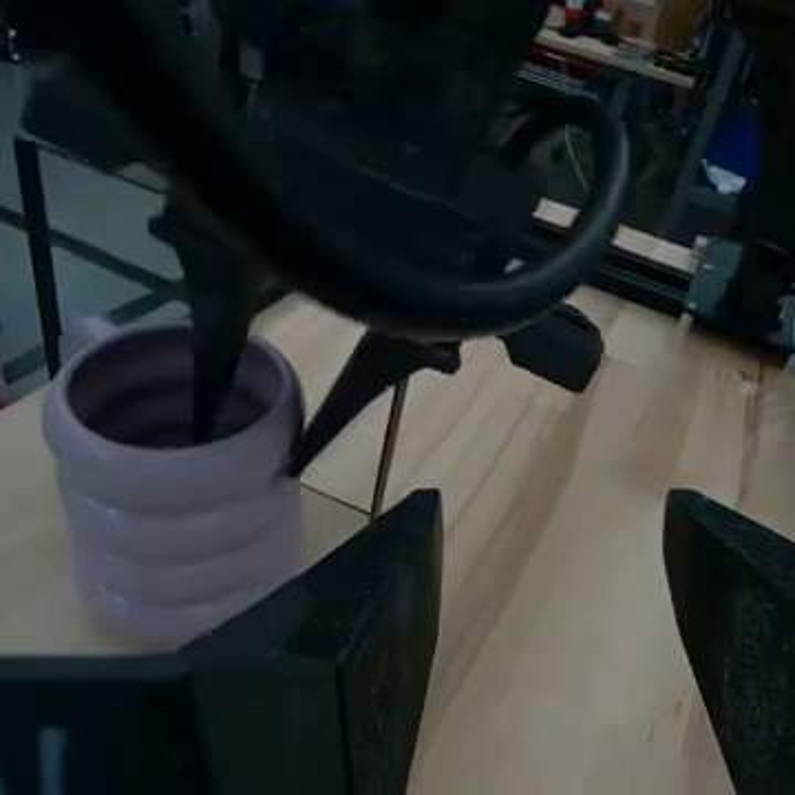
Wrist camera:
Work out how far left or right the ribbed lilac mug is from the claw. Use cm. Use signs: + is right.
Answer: -11.4
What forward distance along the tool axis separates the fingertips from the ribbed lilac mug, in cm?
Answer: 11.0
